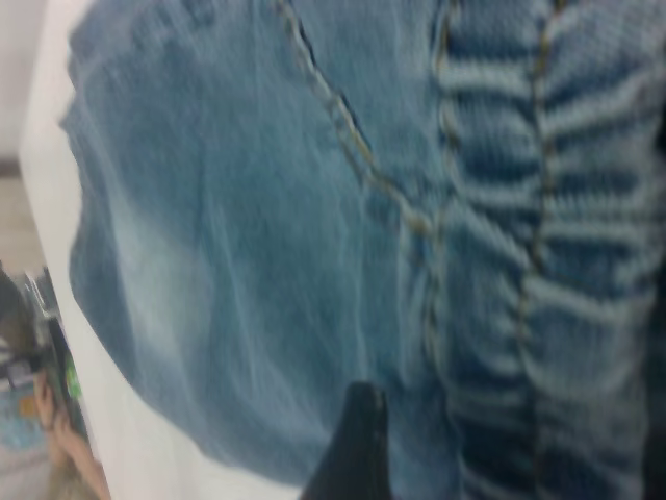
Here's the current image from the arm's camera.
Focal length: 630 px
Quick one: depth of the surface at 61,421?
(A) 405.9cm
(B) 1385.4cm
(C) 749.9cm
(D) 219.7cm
(D)
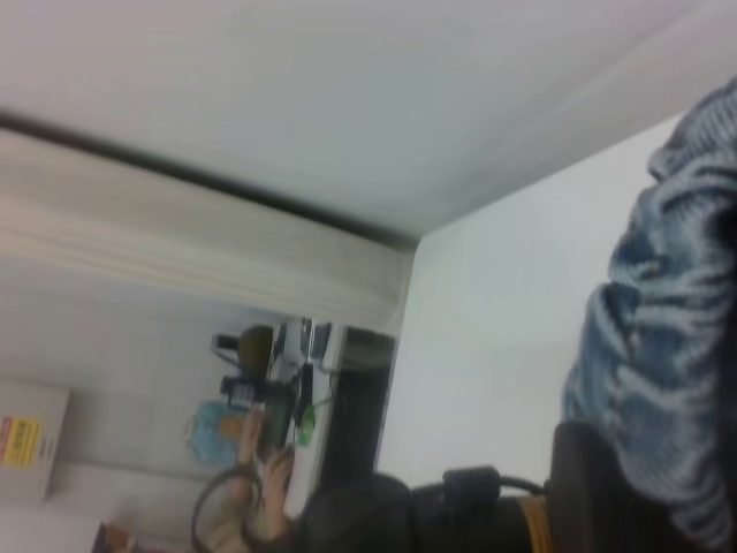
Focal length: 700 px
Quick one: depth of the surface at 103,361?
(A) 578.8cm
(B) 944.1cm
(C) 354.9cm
(C)
